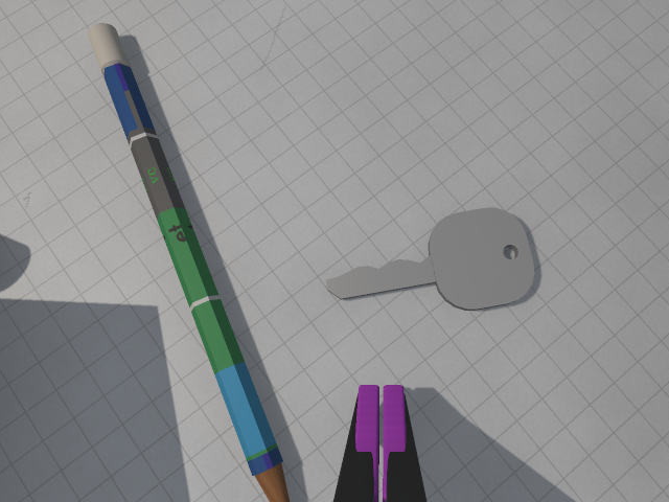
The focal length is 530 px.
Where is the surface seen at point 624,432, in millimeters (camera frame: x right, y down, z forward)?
(72, 45, 125)

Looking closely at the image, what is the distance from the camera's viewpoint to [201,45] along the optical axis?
6.21 inches

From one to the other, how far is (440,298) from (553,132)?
0.191ft

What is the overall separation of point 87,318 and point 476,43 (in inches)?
5.19

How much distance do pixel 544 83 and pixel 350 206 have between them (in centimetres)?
6.7

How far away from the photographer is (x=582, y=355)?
0.130m

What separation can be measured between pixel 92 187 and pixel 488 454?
0.125m

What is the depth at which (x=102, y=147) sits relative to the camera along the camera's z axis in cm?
15.1

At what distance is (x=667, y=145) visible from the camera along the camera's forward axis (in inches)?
5.59

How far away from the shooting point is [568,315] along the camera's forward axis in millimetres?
133

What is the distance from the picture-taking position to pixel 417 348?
133mm

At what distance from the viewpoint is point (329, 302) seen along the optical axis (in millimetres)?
137

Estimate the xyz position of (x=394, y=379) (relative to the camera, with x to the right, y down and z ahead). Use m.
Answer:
(0.015, 0.032, 0.132)

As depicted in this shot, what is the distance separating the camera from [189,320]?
0.454 ft
